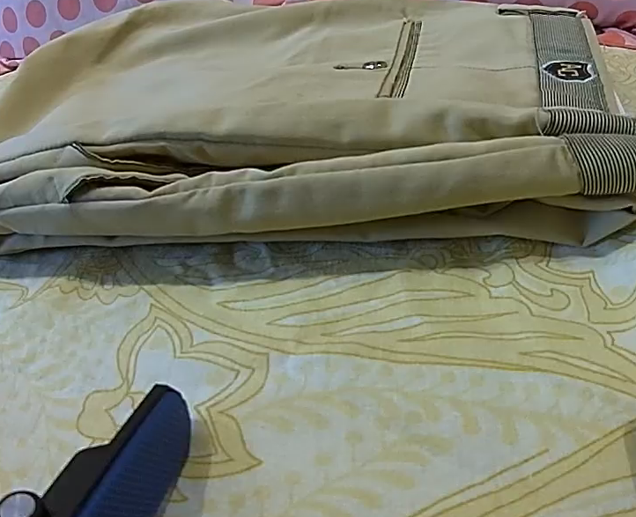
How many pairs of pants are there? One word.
One
For this image, is the bedspread at (509, 329) less than 2 inches away from the camera? (yes/no)
No
Which is the more distant of the folded pants at (280, 136) and point (255, 495)?
folded pants at (280, 136)
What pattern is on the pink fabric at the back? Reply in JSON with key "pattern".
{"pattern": "polka dots"}
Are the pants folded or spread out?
Folded
